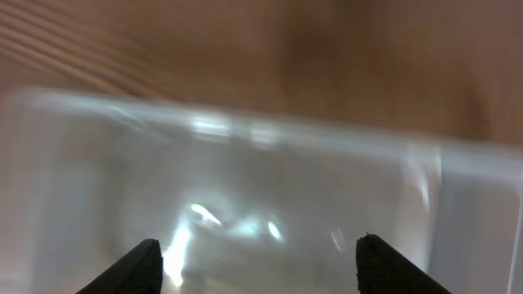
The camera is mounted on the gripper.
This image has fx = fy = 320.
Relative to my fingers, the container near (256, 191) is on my left.
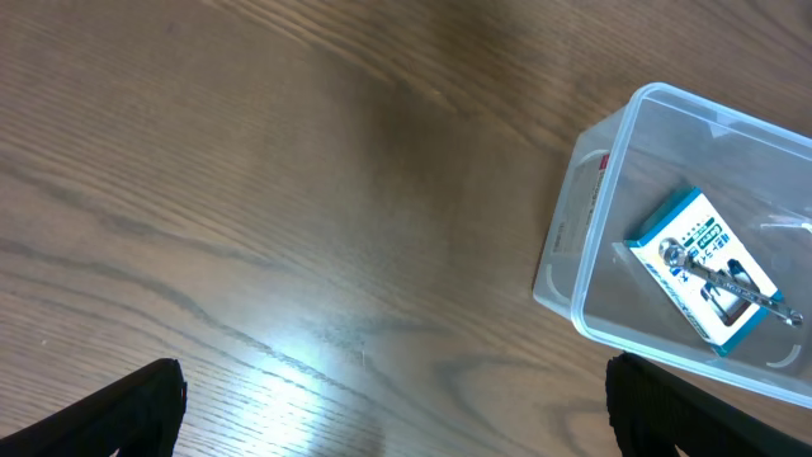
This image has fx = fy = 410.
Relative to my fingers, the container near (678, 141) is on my right.
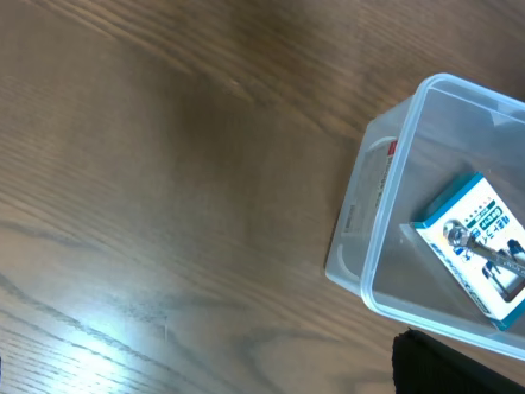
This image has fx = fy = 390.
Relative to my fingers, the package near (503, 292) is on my right.
